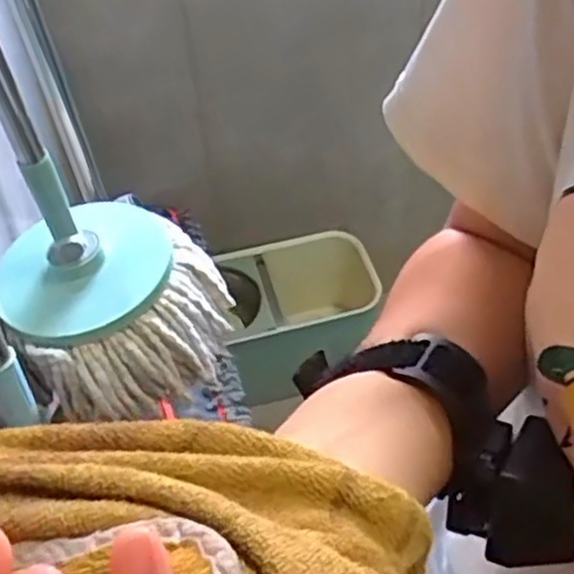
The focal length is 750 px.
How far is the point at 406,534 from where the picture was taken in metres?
0.223

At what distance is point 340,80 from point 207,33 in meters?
0.285

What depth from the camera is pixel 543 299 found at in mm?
264

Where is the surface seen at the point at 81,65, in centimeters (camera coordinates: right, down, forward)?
(-35.4, -38.2, 128.7)

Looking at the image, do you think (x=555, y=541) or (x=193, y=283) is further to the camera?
(x=193, y=283)

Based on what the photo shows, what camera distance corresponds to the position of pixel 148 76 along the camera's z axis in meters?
1.370

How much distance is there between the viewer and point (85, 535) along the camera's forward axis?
181 millimetres

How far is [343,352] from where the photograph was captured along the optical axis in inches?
62.50

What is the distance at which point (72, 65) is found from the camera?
1.278 meters

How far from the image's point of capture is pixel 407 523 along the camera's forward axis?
0.225m

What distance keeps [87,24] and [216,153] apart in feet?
1.267

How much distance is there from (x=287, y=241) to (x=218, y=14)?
0.556 meters

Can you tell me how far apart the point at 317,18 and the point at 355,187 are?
0.391m

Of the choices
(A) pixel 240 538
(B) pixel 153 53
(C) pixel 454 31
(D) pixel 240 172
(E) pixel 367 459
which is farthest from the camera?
(D) pixel 240 172

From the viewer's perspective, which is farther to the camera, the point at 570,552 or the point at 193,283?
the point at 193,283

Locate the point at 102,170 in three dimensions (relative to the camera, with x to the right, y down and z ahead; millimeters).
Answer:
(-354, -226, 1443)

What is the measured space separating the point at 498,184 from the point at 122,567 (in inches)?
9.79

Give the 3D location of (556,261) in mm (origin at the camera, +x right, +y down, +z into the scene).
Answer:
(92, -9, 256)

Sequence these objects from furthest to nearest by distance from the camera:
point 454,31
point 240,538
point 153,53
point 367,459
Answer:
1. point 153,53
2. point 454,31
3. point 367,459
4. point 240,538

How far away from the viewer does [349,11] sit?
138.6cm

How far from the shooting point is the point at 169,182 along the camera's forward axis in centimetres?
151.7

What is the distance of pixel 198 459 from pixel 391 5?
1333 mm

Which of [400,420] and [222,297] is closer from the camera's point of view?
[400,420]
